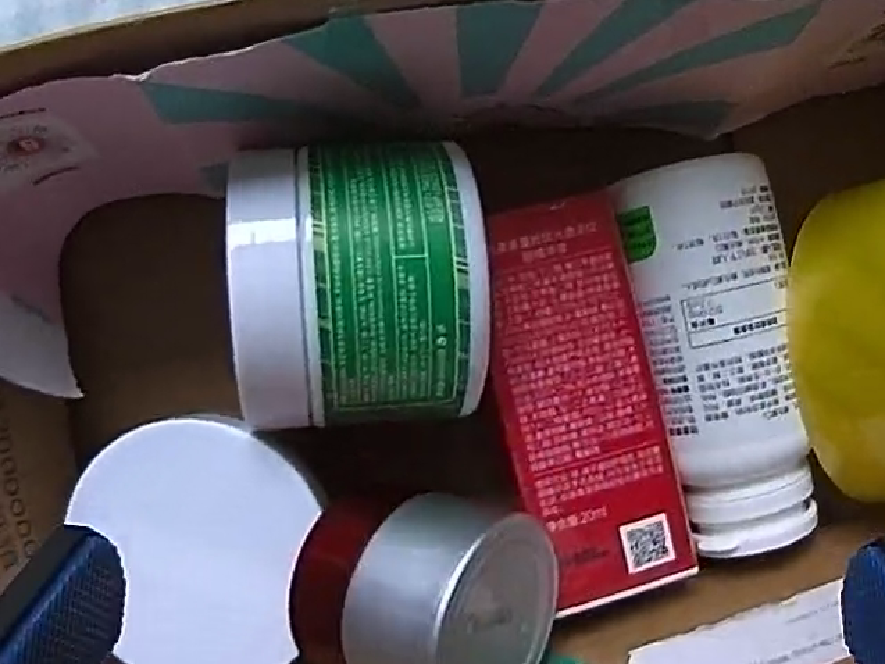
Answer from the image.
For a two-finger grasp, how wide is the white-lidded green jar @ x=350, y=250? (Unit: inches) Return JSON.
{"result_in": 2.2}

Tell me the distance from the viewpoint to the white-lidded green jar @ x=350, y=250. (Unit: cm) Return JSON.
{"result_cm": 17.9}

